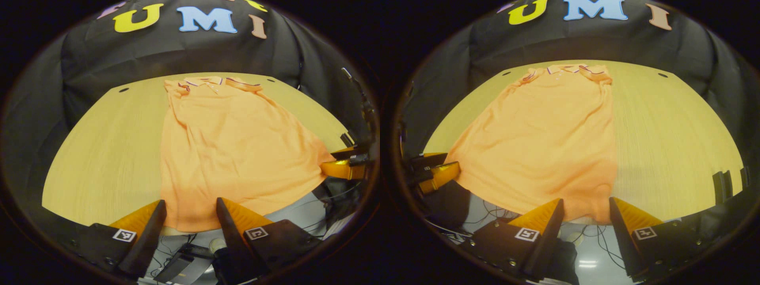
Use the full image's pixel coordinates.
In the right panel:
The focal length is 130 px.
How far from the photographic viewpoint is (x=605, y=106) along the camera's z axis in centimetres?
25.3

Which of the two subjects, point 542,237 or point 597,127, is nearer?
point 542,237

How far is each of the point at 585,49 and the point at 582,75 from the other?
1.202 feet

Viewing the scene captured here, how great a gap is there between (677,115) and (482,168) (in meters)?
0.44

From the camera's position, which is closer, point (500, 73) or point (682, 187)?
point (682, 187)

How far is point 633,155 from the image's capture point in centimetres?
17.4

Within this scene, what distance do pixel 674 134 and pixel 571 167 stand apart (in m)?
0.22

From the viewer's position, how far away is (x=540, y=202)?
0.14 meters

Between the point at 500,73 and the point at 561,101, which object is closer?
the point at 561,101

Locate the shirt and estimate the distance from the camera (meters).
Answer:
(545, 134), 0.216 meters

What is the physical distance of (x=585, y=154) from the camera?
0.18m

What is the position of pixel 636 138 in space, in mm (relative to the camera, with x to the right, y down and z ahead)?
(112, -9, 194)

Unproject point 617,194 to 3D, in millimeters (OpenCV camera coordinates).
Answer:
(60, 76, 141)

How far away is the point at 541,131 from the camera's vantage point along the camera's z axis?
0.22m

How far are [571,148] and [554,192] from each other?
77mm

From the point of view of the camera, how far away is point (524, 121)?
0.24m

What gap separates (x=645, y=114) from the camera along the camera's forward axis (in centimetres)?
23.0

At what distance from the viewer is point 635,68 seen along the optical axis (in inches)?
17.92
